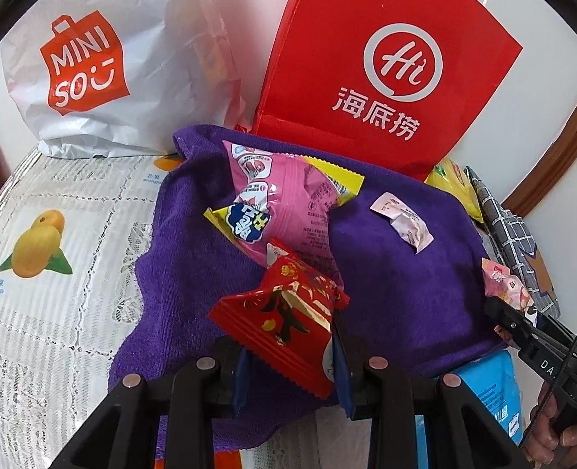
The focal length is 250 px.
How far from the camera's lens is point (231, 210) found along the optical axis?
0.149 metres

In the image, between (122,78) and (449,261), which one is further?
(449,261)

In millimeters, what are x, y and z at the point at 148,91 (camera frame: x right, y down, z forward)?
(-109, -114, 150)

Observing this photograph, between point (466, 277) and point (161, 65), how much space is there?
36.0 centimetres

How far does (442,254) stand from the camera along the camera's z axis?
0.814 ft

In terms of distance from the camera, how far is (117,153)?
19.9 cm

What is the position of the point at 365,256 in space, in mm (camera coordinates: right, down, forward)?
(66, 19, 209)

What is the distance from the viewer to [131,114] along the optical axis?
0.163 meters

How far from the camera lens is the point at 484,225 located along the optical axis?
0.357 m

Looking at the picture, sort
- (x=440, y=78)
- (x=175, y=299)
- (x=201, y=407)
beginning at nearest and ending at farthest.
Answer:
1. (x=201, y=407)
2. (x=175, y=299)
3. (x=440, y=78)

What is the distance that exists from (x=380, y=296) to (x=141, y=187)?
218 mm

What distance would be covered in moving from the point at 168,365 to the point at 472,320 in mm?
271

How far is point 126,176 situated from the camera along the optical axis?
188 mm

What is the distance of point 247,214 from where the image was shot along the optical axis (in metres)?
0.144

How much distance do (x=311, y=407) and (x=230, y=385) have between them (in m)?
0.053

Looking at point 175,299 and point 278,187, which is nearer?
point 175,299

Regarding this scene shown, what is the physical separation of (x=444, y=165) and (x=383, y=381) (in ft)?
1.219

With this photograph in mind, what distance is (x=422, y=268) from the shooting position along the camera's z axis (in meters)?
0.224

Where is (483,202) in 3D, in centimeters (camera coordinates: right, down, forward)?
(34.5, -6.4, 34.3)

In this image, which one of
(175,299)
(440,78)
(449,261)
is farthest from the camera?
(449,261)

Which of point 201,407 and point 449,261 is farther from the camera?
point 449,261

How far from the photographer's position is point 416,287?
205 mm

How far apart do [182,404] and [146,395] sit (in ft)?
0.057
